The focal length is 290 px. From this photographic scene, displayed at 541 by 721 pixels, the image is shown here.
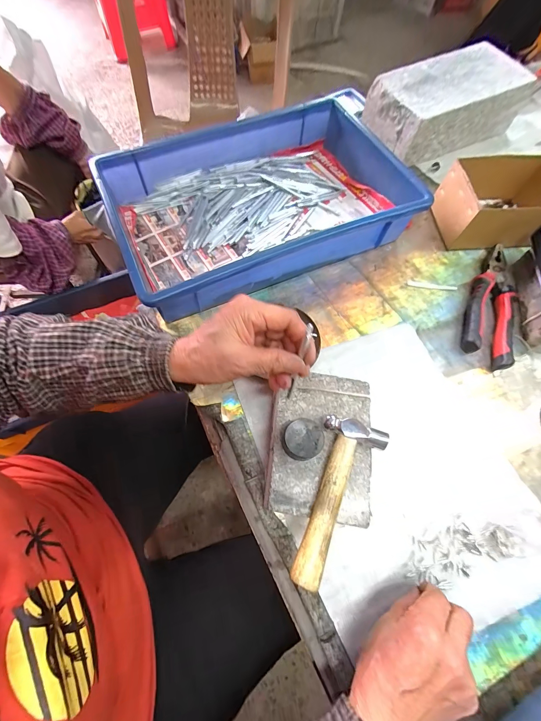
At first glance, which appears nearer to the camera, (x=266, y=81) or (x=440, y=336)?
(x=440, y=336)

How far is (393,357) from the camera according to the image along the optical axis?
41.0 centimetres

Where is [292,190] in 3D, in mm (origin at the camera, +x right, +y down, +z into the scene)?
(33, -285, 529)

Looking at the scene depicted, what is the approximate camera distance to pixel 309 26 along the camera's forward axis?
162.7cm

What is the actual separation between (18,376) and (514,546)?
51.0 cm

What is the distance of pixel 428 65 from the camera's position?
576 mm

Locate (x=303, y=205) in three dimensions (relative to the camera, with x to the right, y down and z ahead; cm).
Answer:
(5.0, -25.2, 51.5)

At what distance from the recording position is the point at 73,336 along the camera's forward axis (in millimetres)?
250

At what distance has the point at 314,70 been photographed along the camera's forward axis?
1485 millimetres

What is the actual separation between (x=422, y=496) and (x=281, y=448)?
7.40 inches

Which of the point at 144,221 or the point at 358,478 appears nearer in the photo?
the point at 358,478

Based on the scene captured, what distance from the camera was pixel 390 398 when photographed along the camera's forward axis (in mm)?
393

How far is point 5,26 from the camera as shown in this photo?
704 mm

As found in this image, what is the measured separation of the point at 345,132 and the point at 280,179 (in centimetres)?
13.5

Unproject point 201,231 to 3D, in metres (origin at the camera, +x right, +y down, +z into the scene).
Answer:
(-0.114, -0.202, 0.480)

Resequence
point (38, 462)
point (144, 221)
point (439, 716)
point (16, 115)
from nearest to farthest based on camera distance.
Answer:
point (439, 716), point (38, 462), point (144, 221), point (16, 115)

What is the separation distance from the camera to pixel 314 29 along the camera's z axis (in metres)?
1.640

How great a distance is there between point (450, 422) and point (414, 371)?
0.077 metres

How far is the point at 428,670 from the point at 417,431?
0.761 feet

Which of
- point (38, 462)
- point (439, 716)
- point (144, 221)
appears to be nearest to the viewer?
point (439, 716)

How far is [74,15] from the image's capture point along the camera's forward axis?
1.648 metres

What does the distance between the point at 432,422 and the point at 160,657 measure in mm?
433

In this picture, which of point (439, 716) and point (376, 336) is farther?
point (376, 336)
